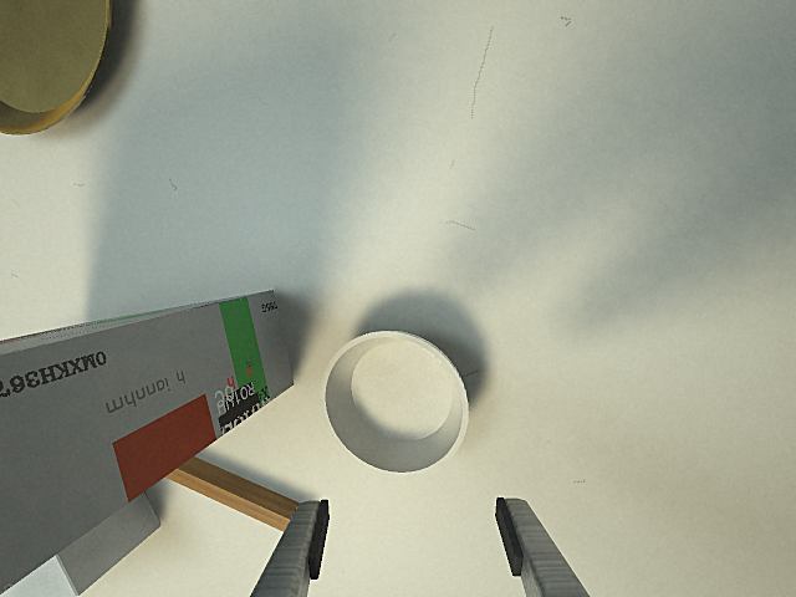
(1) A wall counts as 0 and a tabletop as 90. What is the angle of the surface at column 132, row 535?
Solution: 0°.
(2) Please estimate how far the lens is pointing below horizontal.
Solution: 73°.
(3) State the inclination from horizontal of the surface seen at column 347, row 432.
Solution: 72°.
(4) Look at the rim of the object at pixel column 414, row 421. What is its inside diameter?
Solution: 6 cm.
